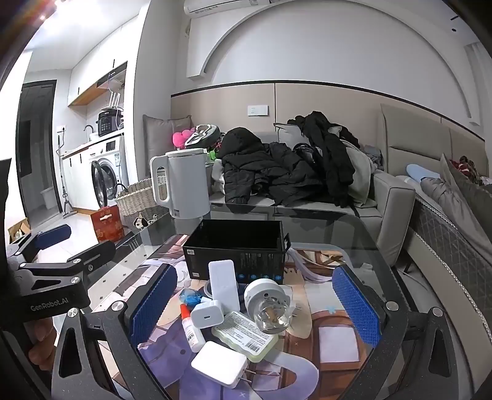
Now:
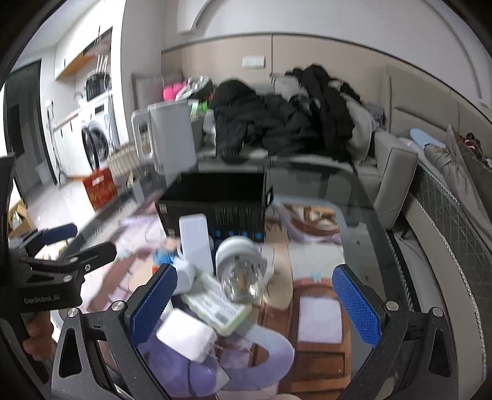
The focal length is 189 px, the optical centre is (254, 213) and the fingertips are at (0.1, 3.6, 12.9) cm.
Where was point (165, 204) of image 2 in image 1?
[193, 249]
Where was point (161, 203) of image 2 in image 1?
[189, 248]
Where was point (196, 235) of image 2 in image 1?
[224, 277]
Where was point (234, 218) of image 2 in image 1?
[258, 261]
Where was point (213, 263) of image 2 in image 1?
[240, 301]
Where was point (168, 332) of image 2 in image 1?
[201, 361]
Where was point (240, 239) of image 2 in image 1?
[267, 279]
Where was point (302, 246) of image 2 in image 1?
[317, 285]
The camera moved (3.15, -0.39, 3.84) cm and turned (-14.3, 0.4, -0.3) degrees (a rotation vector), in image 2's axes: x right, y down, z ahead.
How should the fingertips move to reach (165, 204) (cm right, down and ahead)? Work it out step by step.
In image 1: (193, 249)
Lens distortion: too large to triangulate
Estimated depth: about 26.6 cm
Right of the camera: about -13.7 cm
Down from the camera: about -1.4 cm
Offset = (right, down, depth) - fingertips = (-13.7, -1.4, 26.6) - (0.1, 3.6, 12.9) = (-13.8, -5.0, 13.7) cm
Between the fingers? no
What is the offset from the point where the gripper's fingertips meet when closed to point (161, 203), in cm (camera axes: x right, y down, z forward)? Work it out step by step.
In image 1: (189, 248)
Lens distortion: too large to triangulate
Estimated depth: about 26.7 cm
Right of the camera: about -14.4 cm
Down from the camera: about -1.4 cm
Offset = (right, down, depth) - fingertips = (-14.4, -1.4, 26.7) - (0.1, 3.6, 12.9) = (-14.5, -5.0, 13.8) cm
Between the fingers? no
